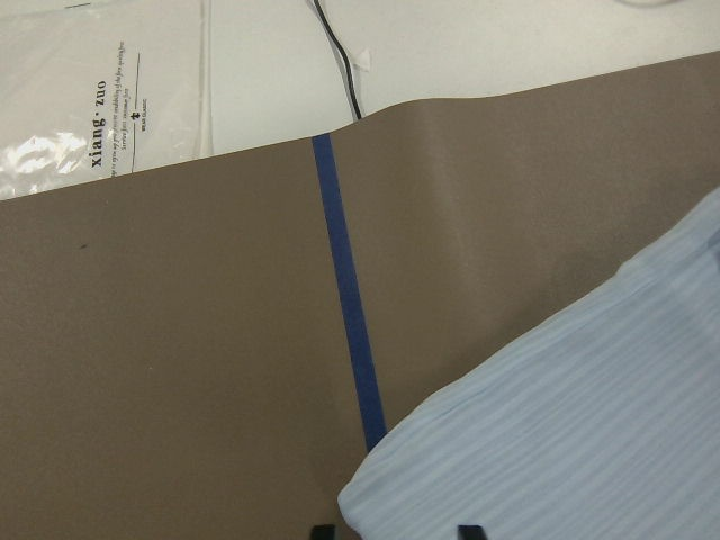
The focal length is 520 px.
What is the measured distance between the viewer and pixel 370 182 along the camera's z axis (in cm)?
27.3

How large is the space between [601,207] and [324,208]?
0.138 meters

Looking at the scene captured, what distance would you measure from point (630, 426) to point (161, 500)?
20.6 cm

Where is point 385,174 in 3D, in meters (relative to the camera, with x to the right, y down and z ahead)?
(0.013, -0.051, 0.274)

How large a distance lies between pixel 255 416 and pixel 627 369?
16.6 cm

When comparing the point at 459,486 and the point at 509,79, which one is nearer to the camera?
the point at 459,486

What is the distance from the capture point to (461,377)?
0.787 feet

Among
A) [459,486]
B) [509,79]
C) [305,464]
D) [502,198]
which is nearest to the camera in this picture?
[459,486]

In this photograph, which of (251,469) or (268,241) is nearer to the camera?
(251,469)

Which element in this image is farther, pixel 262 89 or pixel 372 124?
pixel 262 89

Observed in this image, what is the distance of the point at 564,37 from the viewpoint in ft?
1.362

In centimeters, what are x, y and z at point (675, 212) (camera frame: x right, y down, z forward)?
(15.4, -3.0, 25.5)

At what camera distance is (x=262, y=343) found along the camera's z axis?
0.823 ft

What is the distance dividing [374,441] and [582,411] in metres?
0.090

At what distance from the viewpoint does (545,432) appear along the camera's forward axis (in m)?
0.221

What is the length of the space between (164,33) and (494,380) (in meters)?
0.416

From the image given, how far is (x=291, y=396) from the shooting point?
0.792 ft

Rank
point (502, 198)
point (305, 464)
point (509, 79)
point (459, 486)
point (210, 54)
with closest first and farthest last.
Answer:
point (459, 486), point (305, 464), point (502, 198), point (509, 79), point (210, 54)

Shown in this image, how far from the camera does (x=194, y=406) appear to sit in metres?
0.244

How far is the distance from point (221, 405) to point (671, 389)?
20.0cm

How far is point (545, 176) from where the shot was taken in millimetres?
266

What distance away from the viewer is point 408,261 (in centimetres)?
25.8

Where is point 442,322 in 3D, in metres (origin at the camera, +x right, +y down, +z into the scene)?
(0.039, 0.023, 0.247)
